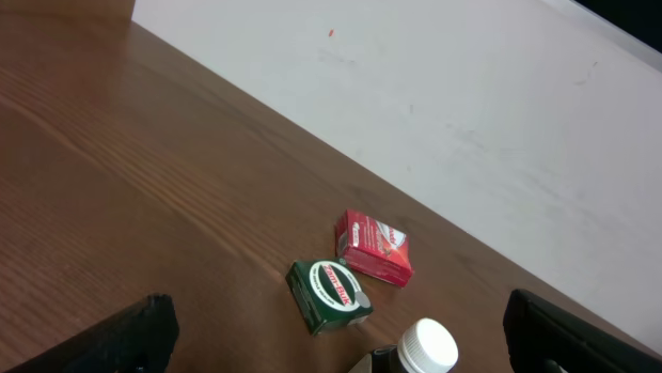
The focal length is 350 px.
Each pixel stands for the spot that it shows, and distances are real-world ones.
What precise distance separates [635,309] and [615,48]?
1.491 feet

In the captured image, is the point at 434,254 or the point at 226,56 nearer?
the point at 434,254

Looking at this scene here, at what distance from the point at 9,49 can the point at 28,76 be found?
60mm

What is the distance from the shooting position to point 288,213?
1.375 feet

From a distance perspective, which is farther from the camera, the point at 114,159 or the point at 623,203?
the point at 623,203

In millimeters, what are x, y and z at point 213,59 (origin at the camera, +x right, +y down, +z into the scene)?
(-218, -235, 639)

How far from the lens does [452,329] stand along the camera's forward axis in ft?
1.288

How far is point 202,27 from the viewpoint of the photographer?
62.1 cm

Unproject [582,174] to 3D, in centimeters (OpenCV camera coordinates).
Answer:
(40.0, -1.9, 54.2)

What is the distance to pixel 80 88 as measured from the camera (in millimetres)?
416

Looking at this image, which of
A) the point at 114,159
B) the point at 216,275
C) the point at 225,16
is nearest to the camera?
the point at 216,275

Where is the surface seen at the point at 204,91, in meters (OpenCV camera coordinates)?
(-0.206, -0.155, 0.565)

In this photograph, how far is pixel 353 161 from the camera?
2.084 ft

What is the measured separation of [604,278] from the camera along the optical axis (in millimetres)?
597

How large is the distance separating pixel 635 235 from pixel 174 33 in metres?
0.872

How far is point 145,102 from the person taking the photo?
459 millimetres

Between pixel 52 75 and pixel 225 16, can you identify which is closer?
pixel 52 75

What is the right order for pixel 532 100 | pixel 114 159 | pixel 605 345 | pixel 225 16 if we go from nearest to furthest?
pixel 605 345 < pixel 114 159 < pixel 532 100 < pixel 225 16

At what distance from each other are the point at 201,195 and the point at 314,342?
0.191 meters

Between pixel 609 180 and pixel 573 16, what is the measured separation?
255mm

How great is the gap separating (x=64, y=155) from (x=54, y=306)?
0.536 feet

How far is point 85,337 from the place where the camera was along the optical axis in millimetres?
67

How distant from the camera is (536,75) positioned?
507 mm
